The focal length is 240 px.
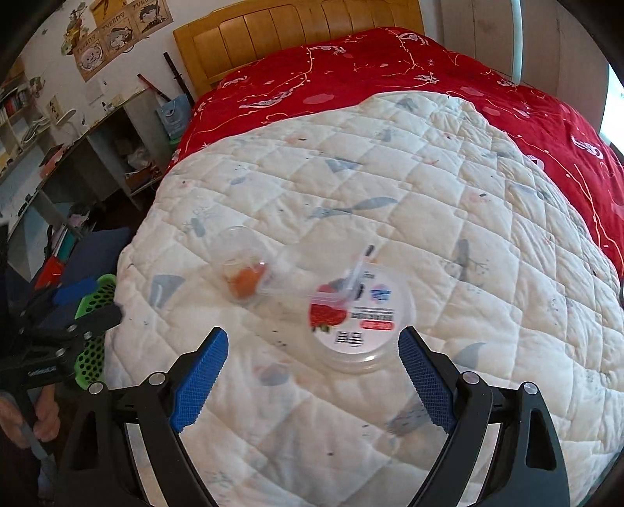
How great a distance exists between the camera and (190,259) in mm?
250

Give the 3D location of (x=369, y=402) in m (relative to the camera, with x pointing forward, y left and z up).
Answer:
(0.143, -0.040, -0.094)

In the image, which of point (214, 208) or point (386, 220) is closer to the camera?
point (386, 220)

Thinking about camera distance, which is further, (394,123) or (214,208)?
(394,123)

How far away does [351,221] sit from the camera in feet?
0.817

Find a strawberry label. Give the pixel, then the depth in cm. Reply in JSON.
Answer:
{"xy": [361, 318], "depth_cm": 17.1}

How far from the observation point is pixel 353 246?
0.231 metres

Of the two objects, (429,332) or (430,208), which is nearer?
(429,332)

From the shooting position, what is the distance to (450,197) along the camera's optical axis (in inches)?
9.70

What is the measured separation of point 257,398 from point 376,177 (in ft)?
0.908

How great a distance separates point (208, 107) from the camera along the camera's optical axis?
2.372 feet

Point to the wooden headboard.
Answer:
(296, 35)

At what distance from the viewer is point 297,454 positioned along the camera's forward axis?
12.9 centimetres

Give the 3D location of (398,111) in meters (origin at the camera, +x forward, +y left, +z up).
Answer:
(0.386, -0.174, 0.307)

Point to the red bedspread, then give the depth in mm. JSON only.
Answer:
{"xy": [351, 81], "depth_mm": 638}

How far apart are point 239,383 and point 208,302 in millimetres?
88

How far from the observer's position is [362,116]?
1.273 ft

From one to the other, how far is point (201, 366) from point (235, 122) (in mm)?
621

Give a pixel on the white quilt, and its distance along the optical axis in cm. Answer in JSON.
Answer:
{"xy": [389, 218], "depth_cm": 24.1}

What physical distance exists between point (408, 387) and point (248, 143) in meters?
0.443

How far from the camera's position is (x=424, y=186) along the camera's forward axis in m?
0.263
